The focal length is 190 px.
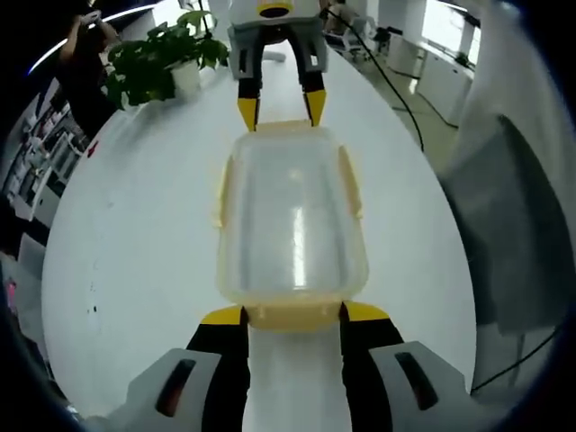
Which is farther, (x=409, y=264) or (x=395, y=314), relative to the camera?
(x=409, y=264)

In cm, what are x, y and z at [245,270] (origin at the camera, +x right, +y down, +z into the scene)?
(-4.6, 5.2, 17.6)

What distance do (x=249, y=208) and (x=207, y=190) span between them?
0.086 meters

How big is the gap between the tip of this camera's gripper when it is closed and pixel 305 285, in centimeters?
4.8

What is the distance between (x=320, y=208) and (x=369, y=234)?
6.5 cm

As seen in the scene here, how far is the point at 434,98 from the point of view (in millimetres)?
1721

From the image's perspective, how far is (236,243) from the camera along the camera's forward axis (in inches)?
7.46

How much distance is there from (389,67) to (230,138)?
13.365ft

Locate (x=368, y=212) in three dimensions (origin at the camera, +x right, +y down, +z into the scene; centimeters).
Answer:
(9.3, -0.4, 22.1)

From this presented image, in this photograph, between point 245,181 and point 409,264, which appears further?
point 245,181

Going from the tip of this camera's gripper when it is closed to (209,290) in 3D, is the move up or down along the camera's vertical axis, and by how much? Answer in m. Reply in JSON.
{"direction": "down", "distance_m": 0.031}

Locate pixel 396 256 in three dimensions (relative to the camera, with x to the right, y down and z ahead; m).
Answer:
(0.120, 0.047, 0.193)

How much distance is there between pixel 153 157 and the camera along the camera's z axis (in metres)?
0.302

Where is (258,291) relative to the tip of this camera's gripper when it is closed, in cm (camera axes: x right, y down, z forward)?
(-2.9, 1.9, 4.2)

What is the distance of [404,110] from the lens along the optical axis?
1.731 metres

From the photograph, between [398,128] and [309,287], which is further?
[398,128]

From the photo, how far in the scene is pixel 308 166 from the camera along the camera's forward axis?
235 millimetres

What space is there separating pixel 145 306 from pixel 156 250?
8.0 cm

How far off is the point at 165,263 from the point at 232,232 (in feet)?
0.361

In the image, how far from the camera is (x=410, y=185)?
0.238 meters

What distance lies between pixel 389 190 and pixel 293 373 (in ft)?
0.818

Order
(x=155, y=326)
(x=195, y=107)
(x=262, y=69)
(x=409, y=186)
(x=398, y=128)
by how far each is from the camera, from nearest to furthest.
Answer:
(x=155, y=326), (x=409, y=186), (x=398, y=128), (x=195, y=107), (x=262, y=69)

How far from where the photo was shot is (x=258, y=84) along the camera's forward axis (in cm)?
16.5

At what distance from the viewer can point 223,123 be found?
1.066 feet

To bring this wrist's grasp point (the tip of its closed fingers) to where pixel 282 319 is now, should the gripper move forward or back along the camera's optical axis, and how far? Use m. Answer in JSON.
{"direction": "back", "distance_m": 0.019}

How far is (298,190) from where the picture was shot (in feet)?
0.724

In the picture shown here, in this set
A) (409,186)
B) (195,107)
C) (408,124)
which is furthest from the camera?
(408,124)
